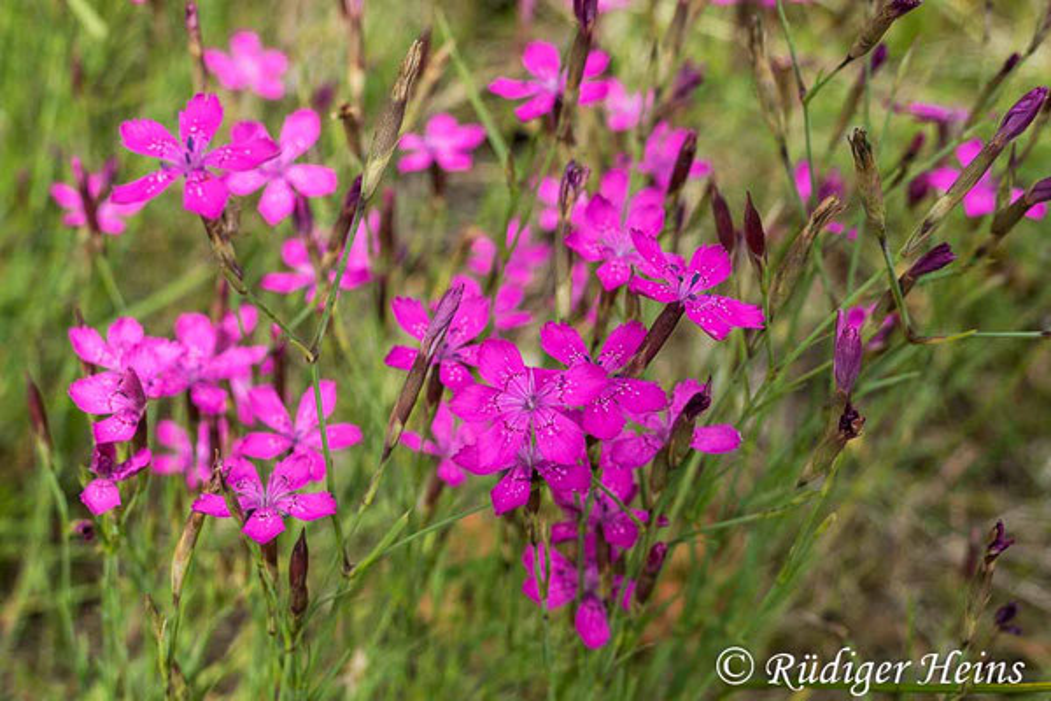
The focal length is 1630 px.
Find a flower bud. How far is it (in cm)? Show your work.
Pixel: (393, 116)
Opposite edges: (363, 198), (424, 32)
Span in pixels = √((424 − 363)² + (198 − 32)²) = 177 px
Actual span ≈ 1.9 cm
Depth = focal length × actual span ÷ span in pixels = 1630 × 1.9 ÷ 177 = 17.5 cm
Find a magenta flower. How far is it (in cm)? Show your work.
Pixel: (190, 158)
Opposite edges: (114, 188), (275, 146)
Span in pixels = √((275 − 114)² + (188 − 146)²) = 166 px
Actual span ≈ 1.9 cm
Depth = focal length × actual span ÷ span in pixels = 1630 × 1.9 ÷ 166 = 18.7 cm
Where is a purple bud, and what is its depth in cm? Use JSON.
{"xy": [846, 353], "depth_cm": 17.1}
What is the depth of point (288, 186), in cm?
21.1
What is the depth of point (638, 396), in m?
0.17
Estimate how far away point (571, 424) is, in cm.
16.8
